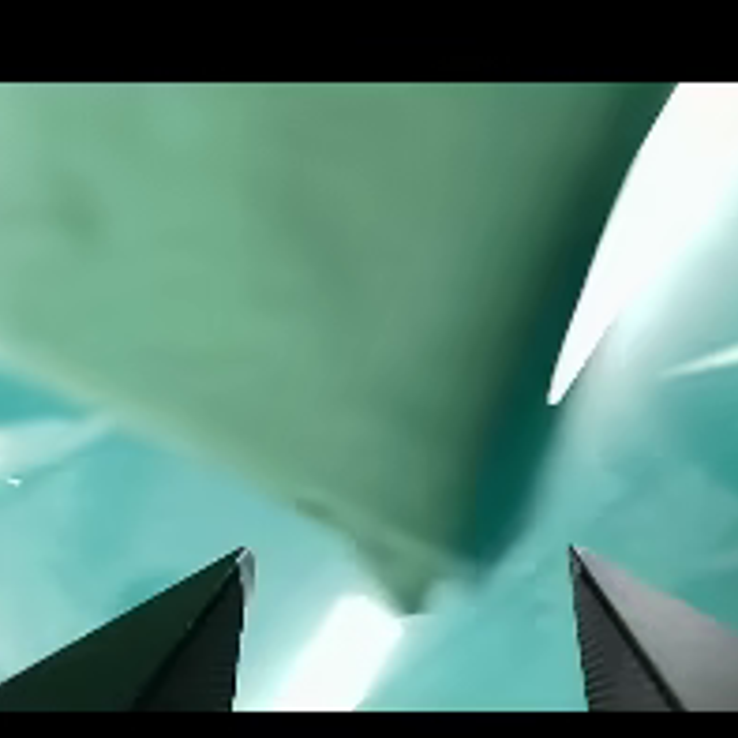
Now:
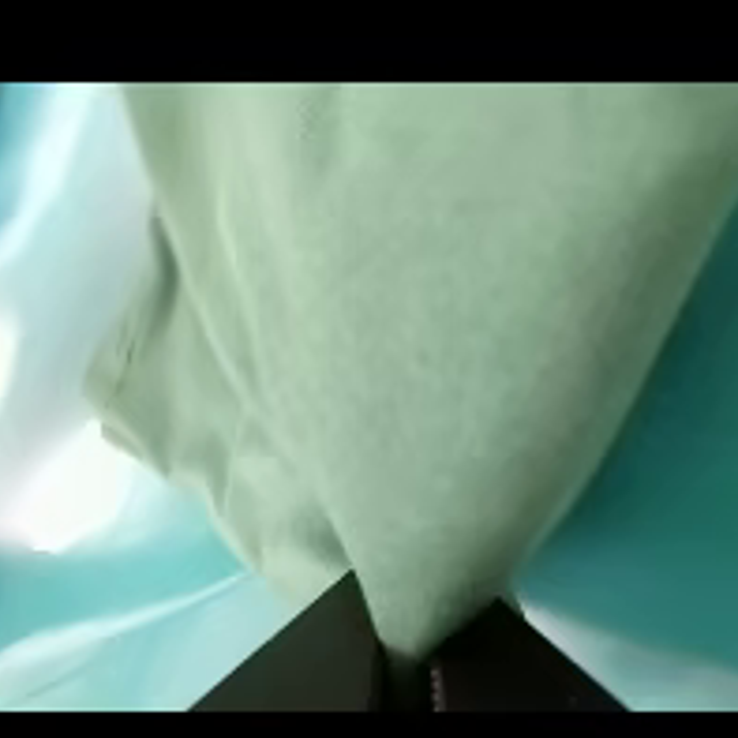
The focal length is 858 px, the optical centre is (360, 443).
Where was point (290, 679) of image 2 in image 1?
on the gripper
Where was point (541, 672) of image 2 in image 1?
on the gripper
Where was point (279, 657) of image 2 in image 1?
on the gripper
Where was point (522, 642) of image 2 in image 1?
on the gripper
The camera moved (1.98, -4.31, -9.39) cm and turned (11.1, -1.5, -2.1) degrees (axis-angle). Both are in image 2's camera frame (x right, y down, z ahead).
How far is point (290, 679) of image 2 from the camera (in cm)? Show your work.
In image 1: it moves with the camera, so can't triangulate
Depth ~ 11.1 cm
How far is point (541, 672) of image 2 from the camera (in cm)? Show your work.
In image 1: it moves with the camera, so can't triangulate
Depth ~ 11.5 cm
